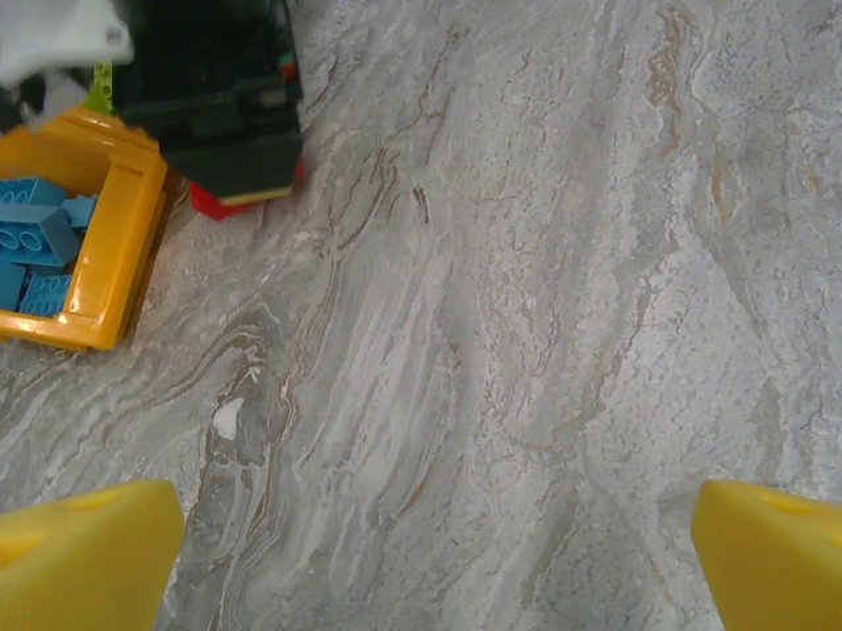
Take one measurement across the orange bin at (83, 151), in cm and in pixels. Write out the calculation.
Physical size ≈ 13.5 cm
Edges: (83, 109), (83, 349)
Apparent size = 349 - 109 = 240 px
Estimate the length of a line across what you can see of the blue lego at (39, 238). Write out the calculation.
Physical size ≈ 3.6 cm
Edges: (38, 264), (41, 205)
Apparent size = √((41 - 38)² + (264 - 205)²) = 59 px
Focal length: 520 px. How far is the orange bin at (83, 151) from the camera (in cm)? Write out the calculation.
Depth = focal length · physical size / apparent size = 520 · 13.5 / 240 = 29.2 cm
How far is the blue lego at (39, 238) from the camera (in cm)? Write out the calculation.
Depth = focal length · physical size / apparent size = 520 · 3.6 / 59 = 31.7 cm
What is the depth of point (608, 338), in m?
0.20
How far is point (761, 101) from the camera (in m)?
0.21
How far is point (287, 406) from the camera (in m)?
0.25
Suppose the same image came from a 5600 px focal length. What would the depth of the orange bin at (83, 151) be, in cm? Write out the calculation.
Depth = focal length · physical size / apparent size = 5600 · 13.5 / 240 = 315.0 cm
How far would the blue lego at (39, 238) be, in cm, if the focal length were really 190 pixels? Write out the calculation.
Depth = focal length · physical size / apparent size = 190 · 3.6 / 59 = 11.6 cm
